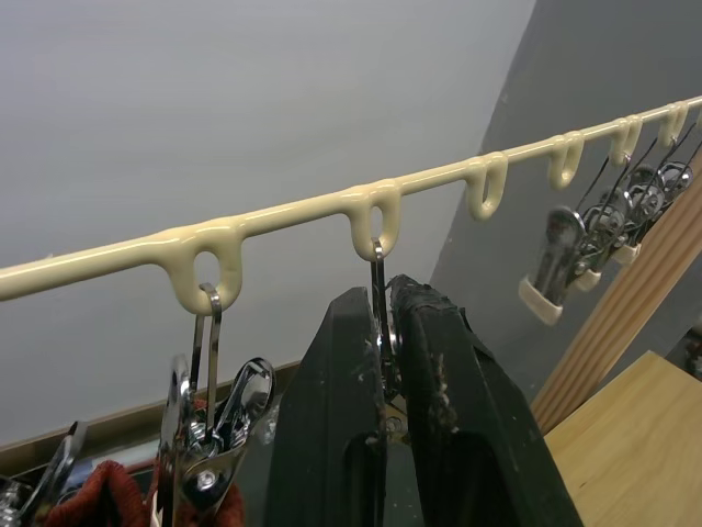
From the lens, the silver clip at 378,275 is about 105 millimetres away.
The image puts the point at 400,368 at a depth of 83 millimetres.
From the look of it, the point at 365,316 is 80 millimetres from the camera.
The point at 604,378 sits 457 millimetres from the camera.
